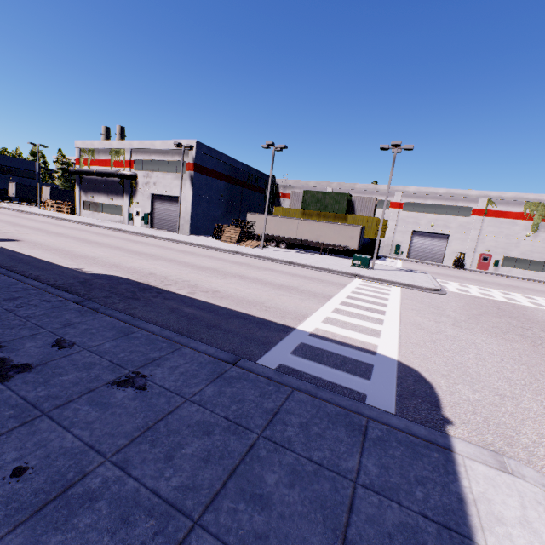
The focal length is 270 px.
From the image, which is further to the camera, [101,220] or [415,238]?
[415,238]

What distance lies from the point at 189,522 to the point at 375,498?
1.94 m

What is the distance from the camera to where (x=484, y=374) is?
6.90 m

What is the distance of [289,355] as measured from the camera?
653 cm

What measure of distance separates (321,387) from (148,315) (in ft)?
17.2

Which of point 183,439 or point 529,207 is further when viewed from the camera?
point 529,207

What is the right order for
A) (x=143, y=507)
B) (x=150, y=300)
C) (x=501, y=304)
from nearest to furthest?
1. (x=143, y=507)
2. (x=150, y=300)
3. (x=501, y=304)

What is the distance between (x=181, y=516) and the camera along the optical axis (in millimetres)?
2545

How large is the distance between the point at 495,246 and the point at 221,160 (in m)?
39.8

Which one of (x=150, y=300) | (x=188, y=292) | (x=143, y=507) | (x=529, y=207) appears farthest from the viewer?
(x=529, y=207)

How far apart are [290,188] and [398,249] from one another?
2150 cm

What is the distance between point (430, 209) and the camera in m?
41.3

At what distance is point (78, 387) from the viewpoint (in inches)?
161

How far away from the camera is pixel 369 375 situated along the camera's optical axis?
6066 mm

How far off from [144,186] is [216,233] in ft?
43.8

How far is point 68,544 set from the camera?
223 centimetres

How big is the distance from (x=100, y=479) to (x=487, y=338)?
11.7 m

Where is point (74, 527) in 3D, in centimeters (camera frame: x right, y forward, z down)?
(-171, 235, 220)

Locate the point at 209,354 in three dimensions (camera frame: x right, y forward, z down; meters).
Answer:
(-1.28, 5.50, 1.66)

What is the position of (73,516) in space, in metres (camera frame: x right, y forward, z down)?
(-1.77, 2.43, 2.18)

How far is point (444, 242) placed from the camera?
41219 millimetres

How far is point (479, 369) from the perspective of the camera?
7156 millimetres

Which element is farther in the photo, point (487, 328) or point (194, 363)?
point (487, 328)
